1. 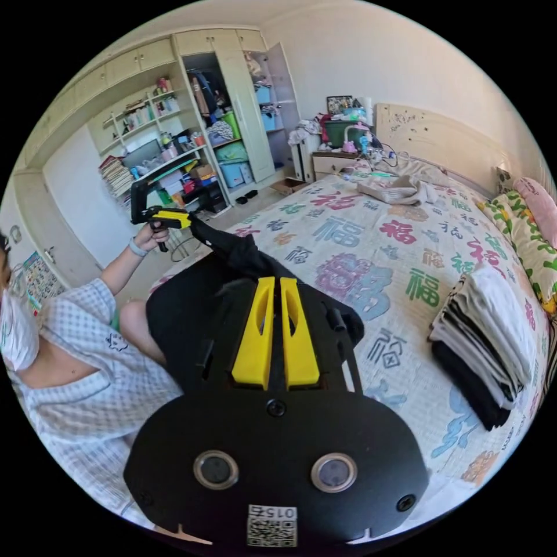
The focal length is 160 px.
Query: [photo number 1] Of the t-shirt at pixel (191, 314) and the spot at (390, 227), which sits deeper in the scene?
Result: The spot at (390, 227) is the farther one.
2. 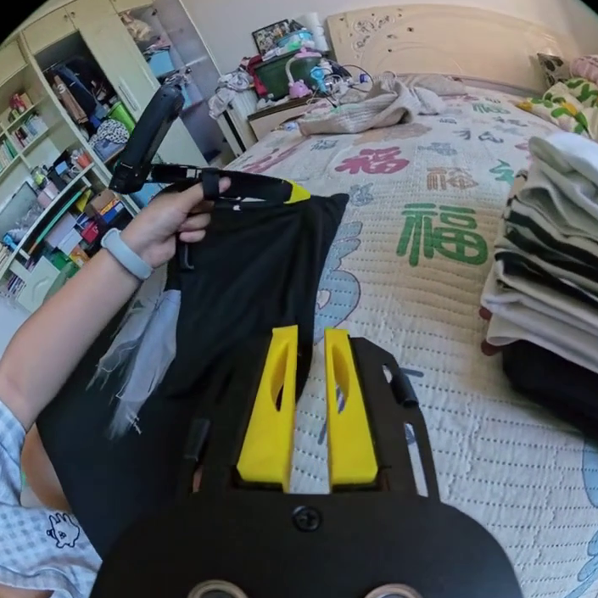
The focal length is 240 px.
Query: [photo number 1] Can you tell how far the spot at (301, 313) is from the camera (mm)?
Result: It's 87 millimeters away.
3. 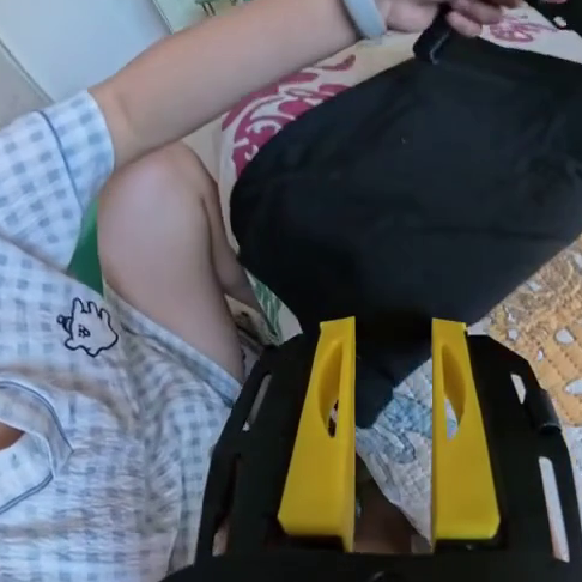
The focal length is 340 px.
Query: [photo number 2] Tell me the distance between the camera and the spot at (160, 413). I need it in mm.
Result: I'd estimate 206 millimeters.
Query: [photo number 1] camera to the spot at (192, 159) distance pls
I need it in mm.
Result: 1425 millimeters or so.
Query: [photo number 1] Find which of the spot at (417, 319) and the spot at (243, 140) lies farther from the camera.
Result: The more distant is the spot at (243, 140).
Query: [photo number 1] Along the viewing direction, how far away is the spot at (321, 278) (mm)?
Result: Roughly 378 millimeters.
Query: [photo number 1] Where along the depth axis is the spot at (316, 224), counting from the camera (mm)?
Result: It's roughly 530 millimeters from the lens.
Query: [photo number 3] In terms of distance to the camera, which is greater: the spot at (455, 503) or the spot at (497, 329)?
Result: I'd go with the spot at (497, 329).
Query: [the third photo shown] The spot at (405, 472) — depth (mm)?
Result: The camera is 186 millimeters from the spot at (405, 472).
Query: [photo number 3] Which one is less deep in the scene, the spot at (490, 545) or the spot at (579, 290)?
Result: The spot at (490, 545), by the look of it.
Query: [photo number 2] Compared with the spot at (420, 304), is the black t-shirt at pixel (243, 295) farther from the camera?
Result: Yes.
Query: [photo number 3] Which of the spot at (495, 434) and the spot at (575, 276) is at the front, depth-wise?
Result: I'd say the spot at (495, 434).
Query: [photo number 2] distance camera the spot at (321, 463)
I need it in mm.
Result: The spot at (321, 463) sits about 133 millimeters away.
